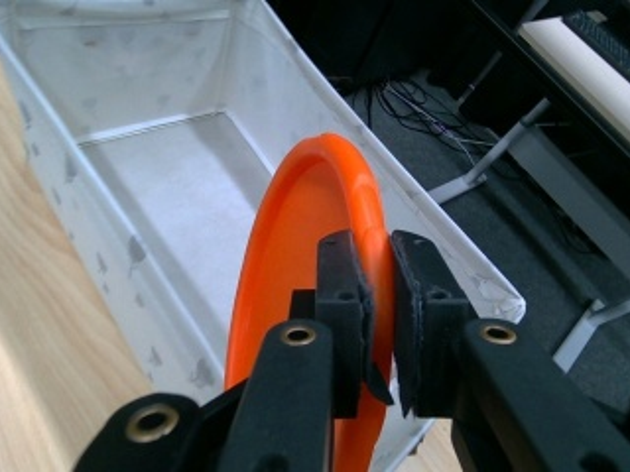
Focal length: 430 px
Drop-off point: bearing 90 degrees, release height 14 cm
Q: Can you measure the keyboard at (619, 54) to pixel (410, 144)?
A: Around 34.8 inches.
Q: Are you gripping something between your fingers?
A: Yes, you are.
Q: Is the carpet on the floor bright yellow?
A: No, the carpet is dark grey.
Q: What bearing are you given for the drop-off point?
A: The drop-off point's bearing is 90 degrees.
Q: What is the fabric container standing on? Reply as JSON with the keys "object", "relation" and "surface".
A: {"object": "fabric container", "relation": "on", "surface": "light wooden surface"}
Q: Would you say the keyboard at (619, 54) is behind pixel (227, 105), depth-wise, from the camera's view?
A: Yes.
